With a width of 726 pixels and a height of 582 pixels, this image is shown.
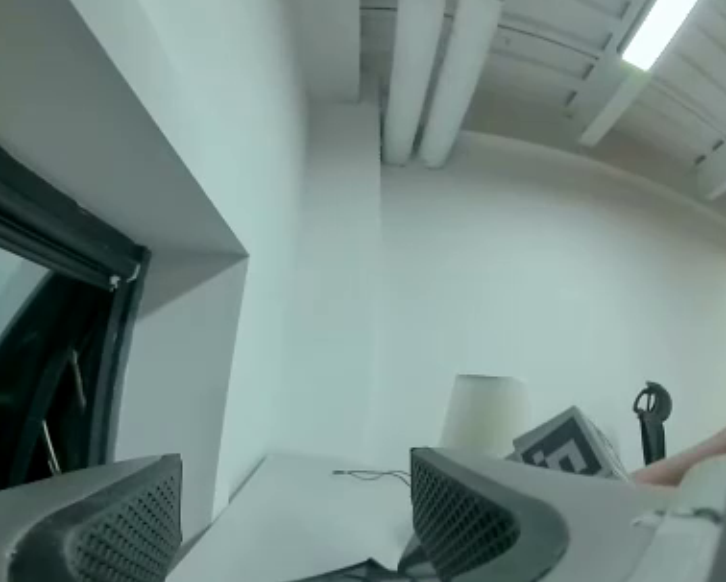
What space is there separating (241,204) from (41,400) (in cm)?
69.4

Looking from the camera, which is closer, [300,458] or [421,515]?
[421,515]

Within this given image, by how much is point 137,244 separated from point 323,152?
3.573 feet

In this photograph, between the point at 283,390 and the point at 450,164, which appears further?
the point at 450,164

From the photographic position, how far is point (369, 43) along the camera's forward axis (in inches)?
54.31

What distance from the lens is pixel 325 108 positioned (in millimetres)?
1455

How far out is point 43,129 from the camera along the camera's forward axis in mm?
193

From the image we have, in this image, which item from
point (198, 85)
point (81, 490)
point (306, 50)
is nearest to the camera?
point (81, 490)

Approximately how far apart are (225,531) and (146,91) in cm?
72.3

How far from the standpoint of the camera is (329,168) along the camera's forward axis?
1379 millimetres

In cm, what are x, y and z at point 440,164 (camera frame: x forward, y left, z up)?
(159.4, -45.3, 70.1)

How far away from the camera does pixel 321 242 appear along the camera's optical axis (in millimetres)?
1277

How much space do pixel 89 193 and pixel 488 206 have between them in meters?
1.690

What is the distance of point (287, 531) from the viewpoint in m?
0.474

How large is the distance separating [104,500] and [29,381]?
0.830m

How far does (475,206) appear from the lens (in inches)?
61.02

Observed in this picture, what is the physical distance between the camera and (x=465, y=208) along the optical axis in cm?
154.1

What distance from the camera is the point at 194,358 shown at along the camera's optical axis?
1.789ft

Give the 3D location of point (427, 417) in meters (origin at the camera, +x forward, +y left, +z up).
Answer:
(1.218, -0.293, -0.539)

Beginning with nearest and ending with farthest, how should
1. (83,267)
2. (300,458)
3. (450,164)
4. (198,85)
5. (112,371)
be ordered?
(198,85) → (83,267) → (112,371) → (300,458) → (450,164)

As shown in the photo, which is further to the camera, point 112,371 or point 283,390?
point 283,390

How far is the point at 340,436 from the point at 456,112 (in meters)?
1.498

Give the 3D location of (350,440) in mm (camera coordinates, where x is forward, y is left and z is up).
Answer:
(1051, 28, -577)
